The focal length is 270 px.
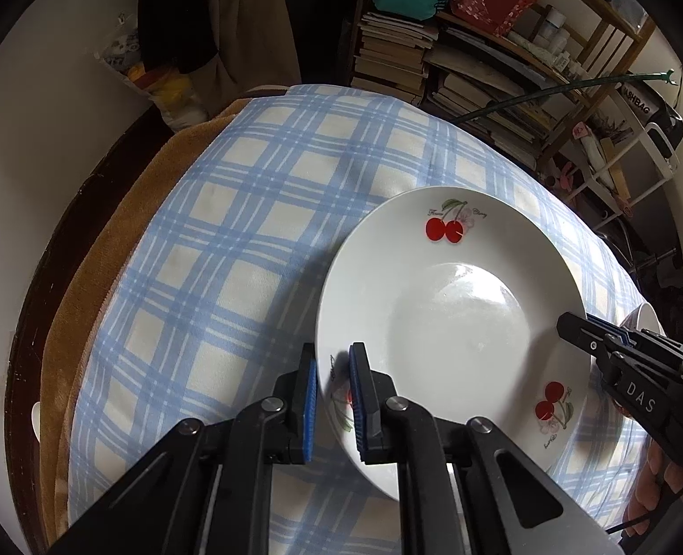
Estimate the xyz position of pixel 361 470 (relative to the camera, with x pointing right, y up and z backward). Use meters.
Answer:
(0.008, -0.077, -0.090)

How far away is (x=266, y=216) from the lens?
0.542 feet

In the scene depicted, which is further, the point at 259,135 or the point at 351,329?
the point at 259,135

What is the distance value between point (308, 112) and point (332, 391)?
21.7 centimetres

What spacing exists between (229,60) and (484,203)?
73.7 cm

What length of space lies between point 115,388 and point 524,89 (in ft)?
3.271

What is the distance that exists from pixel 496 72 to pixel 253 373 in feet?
2.882

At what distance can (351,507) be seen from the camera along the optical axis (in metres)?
0.106

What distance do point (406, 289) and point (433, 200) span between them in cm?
5.7

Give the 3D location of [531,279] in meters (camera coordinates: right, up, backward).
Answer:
(0.135, -0.001, -0.161)

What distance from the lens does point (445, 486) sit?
45mm

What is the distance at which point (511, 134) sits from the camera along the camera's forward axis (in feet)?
2.145

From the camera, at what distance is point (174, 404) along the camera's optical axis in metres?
0.121

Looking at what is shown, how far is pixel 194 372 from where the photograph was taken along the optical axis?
0.420 ft

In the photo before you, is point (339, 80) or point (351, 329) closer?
point (351, 329)

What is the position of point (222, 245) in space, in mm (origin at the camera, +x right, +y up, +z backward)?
(-73, 20, -157)

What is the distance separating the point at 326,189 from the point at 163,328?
0.135 m

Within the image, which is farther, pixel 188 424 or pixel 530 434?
pixel 530 434

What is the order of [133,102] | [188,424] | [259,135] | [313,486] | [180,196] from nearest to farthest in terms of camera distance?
[188,424]
[313,486]
[180,196]
[259,135]
[133,102]

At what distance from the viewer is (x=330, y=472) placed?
11.3cm

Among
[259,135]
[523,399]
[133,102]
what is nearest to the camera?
[523,399]

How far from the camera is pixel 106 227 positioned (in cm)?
20.2

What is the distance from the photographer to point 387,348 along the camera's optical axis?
0.457 ft
